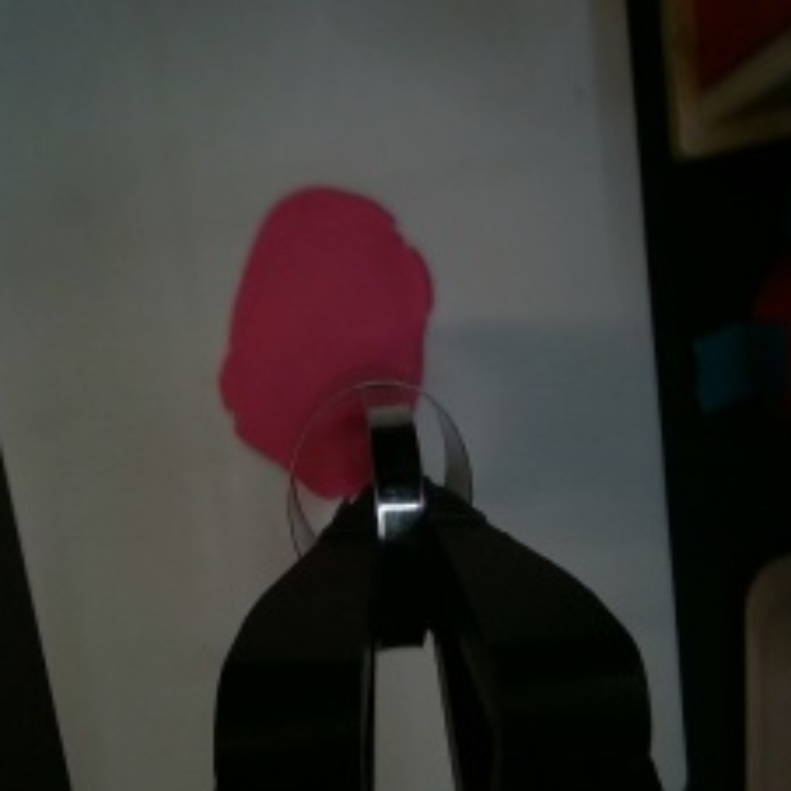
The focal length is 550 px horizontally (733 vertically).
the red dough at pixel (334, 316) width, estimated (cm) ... 7.9
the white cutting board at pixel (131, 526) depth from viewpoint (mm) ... 224
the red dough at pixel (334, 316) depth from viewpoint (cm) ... 22.3
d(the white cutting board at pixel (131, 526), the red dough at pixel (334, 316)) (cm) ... 10.5
